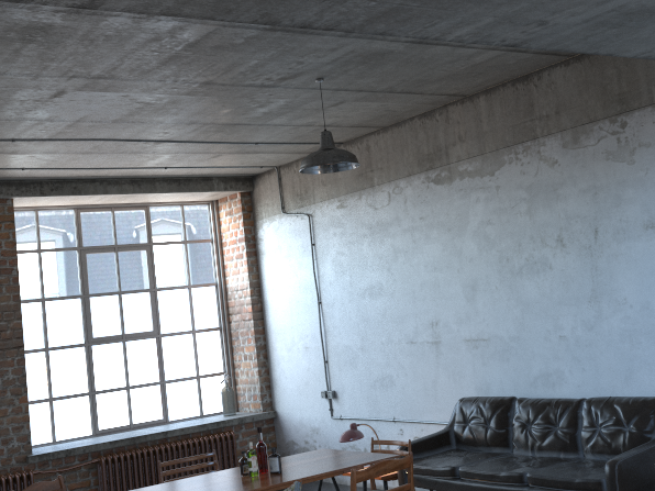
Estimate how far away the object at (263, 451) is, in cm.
704.2
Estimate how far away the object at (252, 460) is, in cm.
694.5
